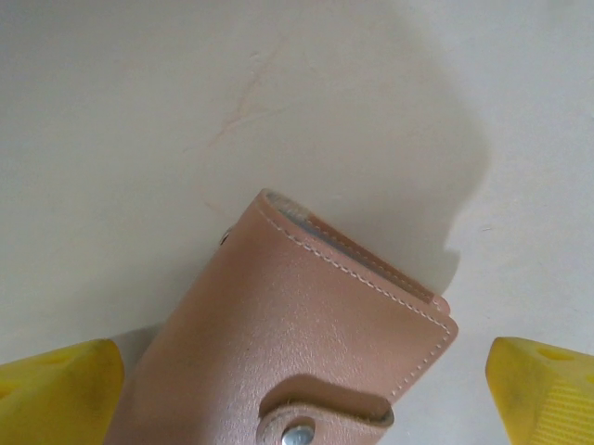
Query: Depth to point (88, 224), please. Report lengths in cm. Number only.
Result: 10.4
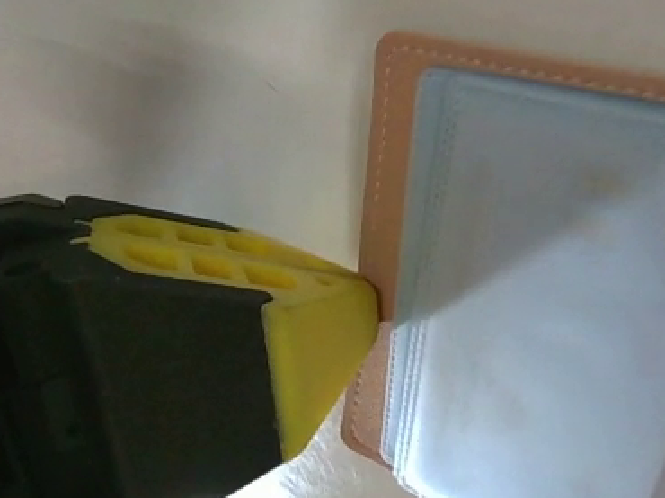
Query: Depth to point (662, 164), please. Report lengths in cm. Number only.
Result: 10.6
